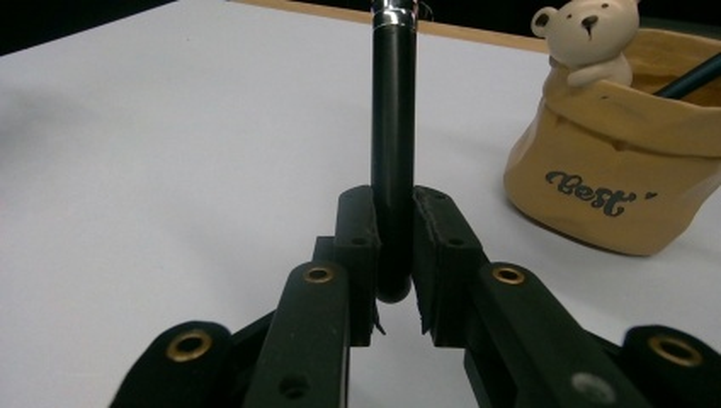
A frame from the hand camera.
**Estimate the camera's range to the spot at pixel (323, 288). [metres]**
approx. 0.065 metres

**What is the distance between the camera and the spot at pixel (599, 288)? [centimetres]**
approx. 15.9 centimetres

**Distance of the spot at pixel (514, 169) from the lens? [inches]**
approx. 7.3 inches

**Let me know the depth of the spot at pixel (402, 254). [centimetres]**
approx. 8.9 centimetres

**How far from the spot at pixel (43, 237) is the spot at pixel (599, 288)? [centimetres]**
approx. 28.3 centimetres

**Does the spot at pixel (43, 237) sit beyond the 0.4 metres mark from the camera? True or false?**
false

